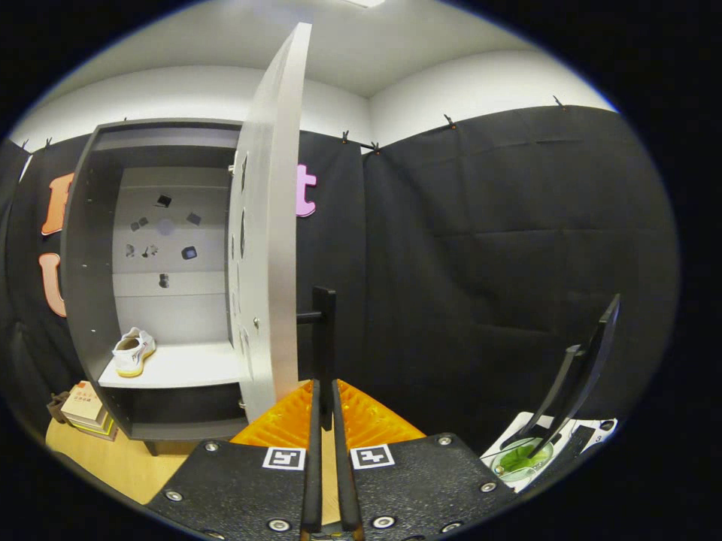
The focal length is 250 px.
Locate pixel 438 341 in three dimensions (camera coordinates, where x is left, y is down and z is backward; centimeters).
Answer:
(-31.9, 31.7, -91.5)

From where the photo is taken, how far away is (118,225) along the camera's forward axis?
427mm

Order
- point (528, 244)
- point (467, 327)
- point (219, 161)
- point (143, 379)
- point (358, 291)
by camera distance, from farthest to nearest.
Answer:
1. point (358, 291)
2. point (467, 327)
3. point (528, 244)
4. point (219, 161)
5. point (143, 379)

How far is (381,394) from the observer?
109.5 cm

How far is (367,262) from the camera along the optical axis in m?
1.149

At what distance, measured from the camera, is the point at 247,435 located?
70 mm

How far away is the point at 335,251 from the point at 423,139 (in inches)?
29.20

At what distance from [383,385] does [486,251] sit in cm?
84.5

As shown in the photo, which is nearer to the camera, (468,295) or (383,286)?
(468,295)

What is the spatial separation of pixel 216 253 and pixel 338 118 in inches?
43.45

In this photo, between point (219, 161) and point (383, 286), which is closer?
point (219, 161)

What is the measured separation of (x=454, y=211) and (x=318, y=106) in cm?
98.2

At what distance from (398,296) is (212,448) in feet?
3.410

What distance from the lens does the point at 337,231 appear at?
3.363 ft

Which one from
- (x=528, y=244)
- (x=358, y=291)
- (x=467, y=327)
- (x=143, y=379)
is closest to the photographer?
(x=143, y=379)

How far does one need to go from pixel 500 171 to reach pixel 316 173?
74.9cm

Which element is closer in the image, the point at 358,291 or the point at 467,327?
the point at 467,327

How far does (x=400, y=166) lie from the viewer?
42.74 inches

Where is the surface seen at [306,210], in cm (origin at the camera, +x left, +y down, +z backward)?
(21.1, -28.0, -94.3)

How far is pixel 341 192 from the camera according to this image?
1.037 m

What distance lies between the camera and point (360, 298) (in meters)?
1.089

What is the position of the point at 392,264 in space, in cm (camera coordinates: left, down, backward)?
(-14.4, -3.3, -109.8)

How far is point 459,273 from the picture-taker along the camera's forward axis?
0.884 metres
